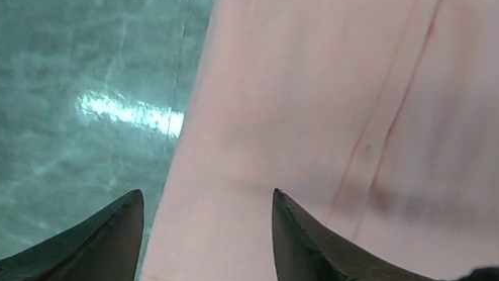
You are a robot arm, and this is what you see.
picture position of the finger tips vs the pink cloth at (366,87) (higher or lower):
lower
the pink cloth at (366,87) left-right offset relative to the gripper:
79 millimeters to the right
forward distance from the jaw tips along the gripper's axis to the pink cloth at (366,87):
74 millimeters
